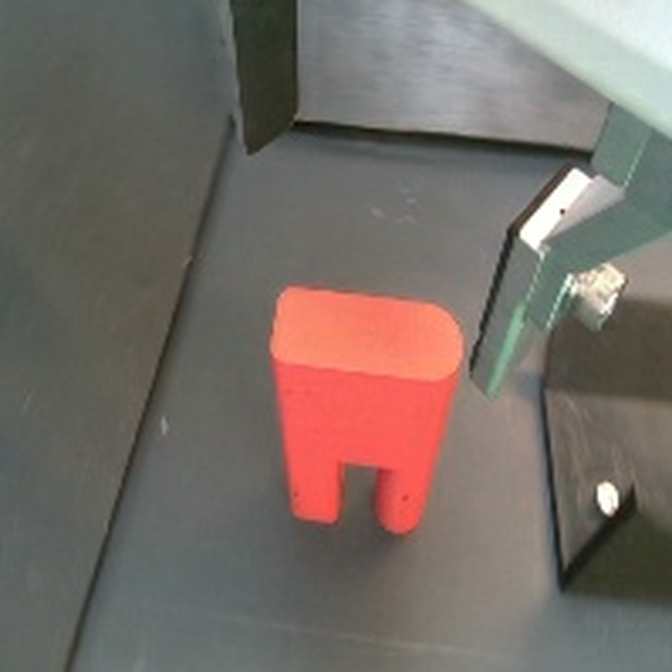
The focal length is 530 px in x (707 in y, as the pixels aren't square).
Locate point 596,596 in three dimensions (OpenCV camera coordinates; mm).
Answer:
(116, 87, 235)

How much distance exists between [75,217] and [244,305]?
96 millimetres

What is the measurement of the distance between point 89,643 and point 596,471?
24.2 cm

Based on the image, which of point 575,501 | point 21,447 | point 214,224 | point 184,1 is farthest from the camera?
point 184,1

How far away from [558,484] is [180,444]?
18.8 centimetres

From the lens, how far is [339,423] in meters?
0.193

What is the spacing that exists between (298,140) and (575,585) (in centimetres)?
27.1

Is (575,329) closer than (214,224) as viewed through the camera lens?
Yes

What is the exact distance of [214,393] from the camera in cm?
28.5

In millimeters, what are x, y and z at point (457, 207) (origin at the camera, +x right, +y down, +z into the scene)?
(80, -63, 347)

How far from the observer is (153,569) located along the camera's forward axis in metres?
0.243

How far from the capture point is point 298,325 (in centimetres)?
17.8

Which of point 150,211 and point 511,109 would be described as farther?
point 511,109

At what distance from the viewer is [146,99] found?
1.044 ft

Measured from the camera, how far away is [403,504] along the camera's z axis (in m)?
0.231

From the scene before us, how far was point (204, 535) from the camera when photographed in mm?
250

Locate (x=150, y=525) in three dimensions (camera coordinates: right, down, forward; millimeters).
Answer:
(-89, 68, 252)

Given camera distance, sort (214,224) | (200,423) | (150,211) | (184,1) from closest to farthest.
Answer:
(200,423) < (150,211) < (214,224) < (184,1)

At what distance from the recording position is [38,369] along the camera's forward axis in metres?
0.234

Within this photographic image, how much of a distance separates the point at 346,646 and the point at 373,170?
23.1 centimetres

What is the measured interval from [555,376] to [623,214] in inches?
7.57

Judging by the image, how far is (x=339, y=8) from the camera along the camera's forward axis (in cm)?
36.0

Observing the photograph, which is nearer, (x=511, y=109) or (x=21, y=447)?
(x=21, y=447)
